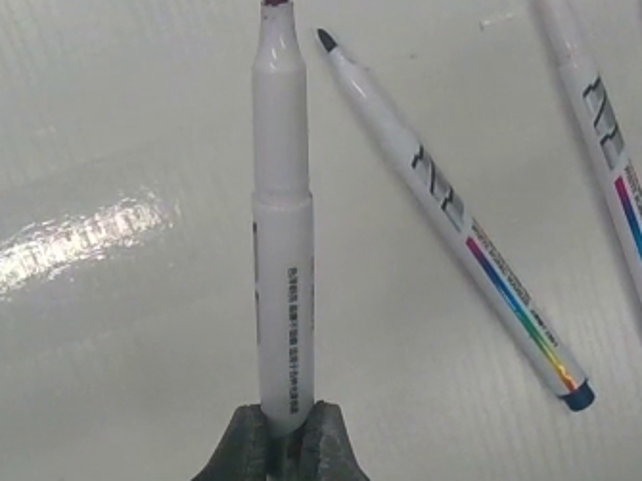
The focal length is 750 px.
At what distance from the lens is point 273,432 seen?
13.1 centimetres

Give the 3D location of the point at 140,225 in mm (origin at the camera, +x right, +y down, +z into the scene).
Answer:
(-52, -4, 217)

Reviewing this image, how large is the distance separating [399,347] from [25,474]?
0.391 ft

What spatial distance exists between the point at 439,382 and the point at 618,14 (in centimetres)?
11.9

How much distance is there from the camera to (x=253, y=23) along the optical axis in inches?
8.41

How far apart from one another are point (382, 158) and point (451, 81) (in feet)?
0.096

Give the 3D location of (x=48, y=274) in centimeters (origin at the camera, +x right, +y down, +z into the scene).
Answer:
(-7.9, 1.0, 21.7)

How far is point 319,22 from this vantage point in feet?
0.703

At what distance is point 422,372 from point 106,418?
9.6cm

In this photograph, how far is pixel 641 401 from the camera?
227mm

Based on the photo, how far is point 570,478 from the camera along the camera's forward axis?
0.228 meters

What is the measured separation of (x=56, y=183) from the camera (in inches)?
8.46

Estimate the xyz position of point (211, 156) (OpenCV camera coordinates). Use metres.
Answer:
(-0.031, -0.024, 0.216)

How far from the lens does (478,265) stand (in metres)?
0.215

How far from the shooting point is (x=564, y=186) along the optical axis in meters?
0.220

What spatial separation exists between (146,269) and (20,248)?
0.120 ft

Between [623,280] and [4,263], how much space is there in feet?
0.601

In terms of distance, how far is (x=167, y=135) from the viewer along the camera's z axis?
21.5cm
